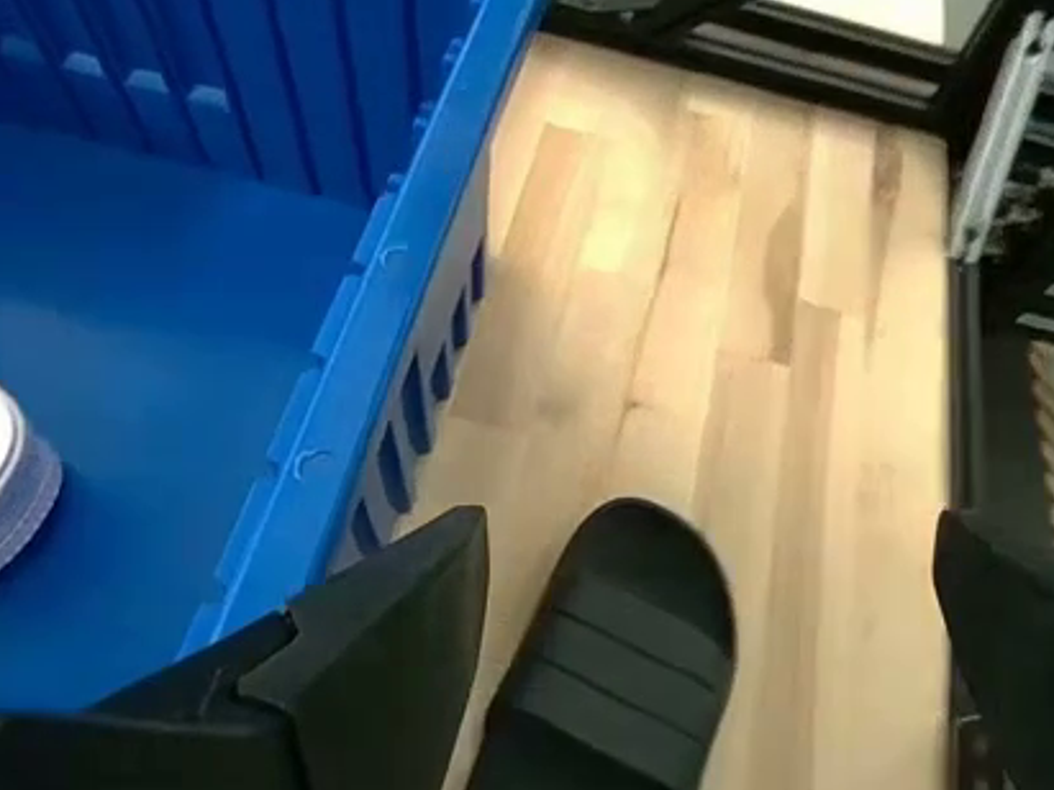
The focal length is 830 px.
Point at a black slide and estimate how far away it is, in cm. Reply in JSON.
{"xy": [609, 709], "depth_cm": 32.0}
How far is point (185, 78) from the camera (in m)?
0.41
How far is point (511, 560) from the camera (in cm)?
40.2
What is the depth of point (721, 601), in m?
0.38
